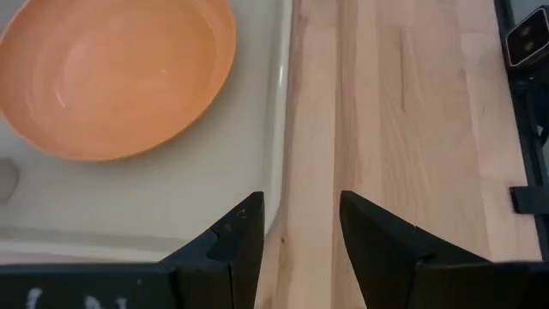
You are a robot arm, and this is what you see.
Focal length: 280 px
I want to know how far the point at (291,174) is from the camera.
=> 0.277 m.
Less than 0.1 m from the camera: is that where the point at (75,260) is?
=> Nope.
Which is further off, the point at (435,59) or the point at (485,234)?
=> The point at (435,59).
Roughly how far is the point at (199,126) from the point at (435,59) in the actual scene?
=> 0.272 m.
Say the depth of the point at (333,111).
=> 0.295 m.
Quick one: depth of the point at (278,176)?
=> 0.267 m.
